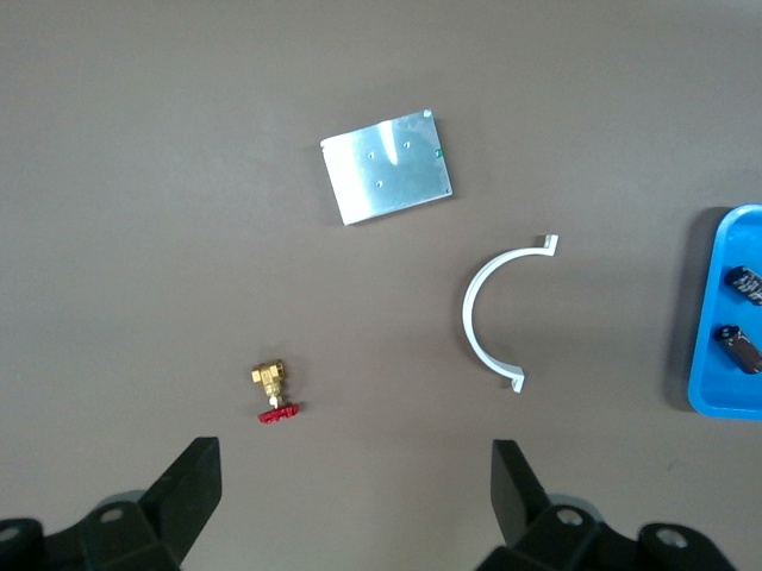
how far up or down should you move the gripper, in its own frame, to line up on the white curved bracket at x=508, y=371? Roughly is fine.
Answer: The gripper should go 7 centimetres down.
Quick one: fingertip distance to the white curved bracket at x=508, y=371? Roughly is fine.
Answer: It's 44 centimetres.
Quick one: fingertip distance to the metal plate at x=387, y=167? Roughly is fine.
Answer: It's 41 centimetres.
